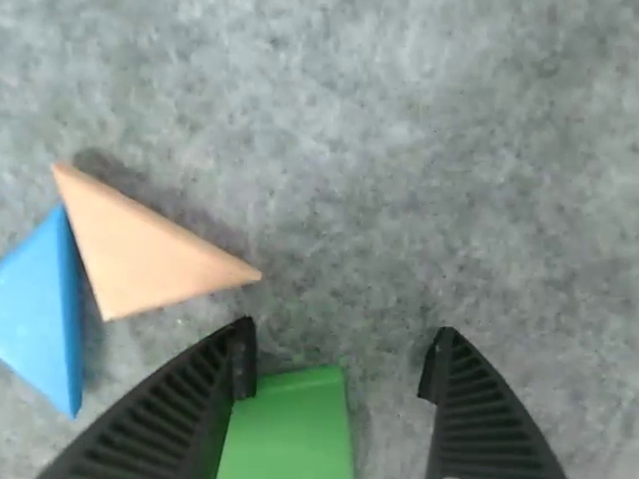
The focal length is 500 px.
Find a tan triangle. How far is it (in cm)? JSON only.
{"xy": [142, 252], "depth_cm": 10.5}
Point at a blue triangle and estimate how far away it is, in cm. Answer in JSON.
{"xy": [25, 313], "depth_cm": 10.7}
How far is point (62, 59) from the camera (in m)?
0.105
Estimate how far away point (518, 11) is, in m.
0.108
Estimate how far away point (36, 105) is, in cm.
10.7
